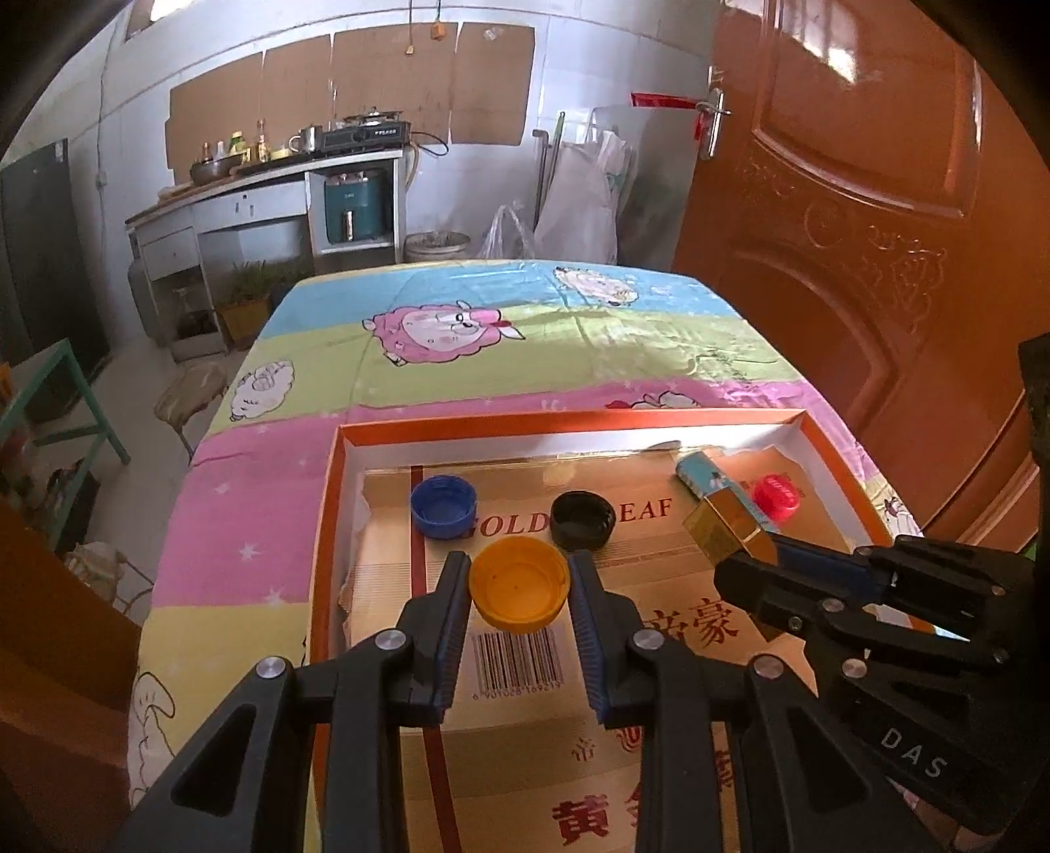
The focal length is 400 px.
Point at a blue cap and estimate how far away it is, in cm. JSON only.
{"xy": [443, 504], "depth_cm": 18.5}
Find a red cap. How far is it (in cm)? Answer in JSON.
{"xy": [774, 496], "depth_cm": 20.2}
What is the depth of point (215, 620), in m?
0.136
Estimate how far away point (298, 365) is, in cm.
27.6
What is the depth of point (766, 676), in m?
0.061
